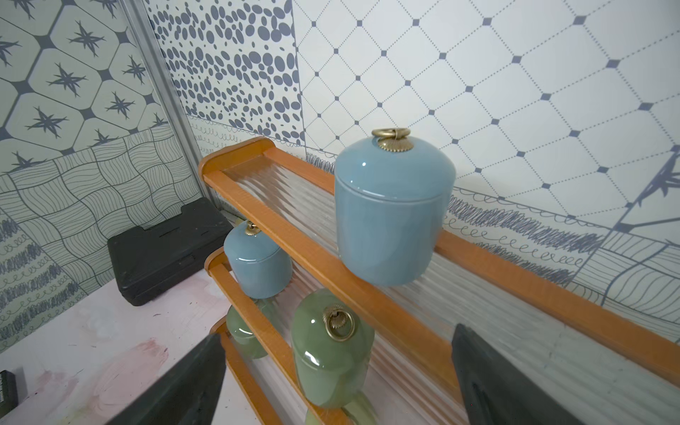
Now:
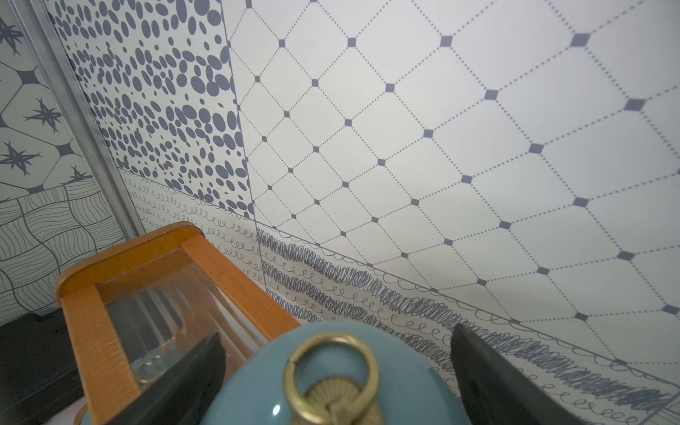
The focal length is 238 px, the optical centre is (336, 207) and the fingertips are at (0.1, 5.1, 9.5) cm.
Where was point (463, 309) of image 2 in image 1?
[464, 195]
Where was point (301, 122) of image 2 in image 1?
[347, 56]
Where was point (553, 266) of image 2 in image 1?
[528, 149]
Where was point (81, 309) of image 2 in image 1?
[219, 179]
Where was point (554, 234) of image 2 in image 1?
[529, 123]
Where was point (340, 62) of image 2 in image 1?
[379, 5]
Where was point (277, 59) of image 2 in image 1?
[330, 6]
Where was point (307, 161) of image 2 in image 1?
[350, 88]
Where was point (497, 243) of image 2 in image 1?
[489, 137]
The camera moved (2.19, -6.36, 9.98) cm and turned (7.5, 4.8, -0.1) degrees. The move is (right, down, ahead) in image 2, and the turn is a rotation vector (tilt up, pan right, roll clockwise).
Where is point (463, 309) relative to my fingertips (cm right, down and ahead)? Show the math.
Match in image 1: (464, 195)
Lens distortion: small, but non-square pixels can throw off triangulation
Depth by eye ≈ 22.7 cm
Right of the camera ≈ 12.1 cm
Down from the camera ≈ 9.0 cm
From the fingertips = (right, down, depth) - fingertips = (12.1, 9.0, 22.7) - (0.1, 5.1, 9.5) = (12.0, 3.9, 13.2) cm
Is that point where the fingertips would close? no
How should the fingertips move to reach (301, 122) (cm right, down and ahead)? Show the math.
Match in image 1: (347, 56)
Lens distortion: small
With the camera's turn undone = (347, 56) rotated by (-7.5, -4.8, 0.1) degrees = (327, 97)
Parallax in x = 327 - 301 = 26 px
Pixels from centre = 327 - 336 = -9 px
Depth = (focal length * move right - pixels from centre * move ahead) / parallax = (238 * 2.19 - (-9) * 9.98) / 26 = (521.22 - (-89.82)) / 26 = 611.04 / 26 = 23.5 cm
Right of the camera ≈ -3.5 cm
Down from the camera ≈ -7.8 cm
From the fingertips = (right, down, depth) - fingertips = (-3.5, -7.8, 23.5) - (0.1, 5.1, 9.5) = (-3.6, -12.9, 14.0) cm
Is that point where the fingertips would close? no
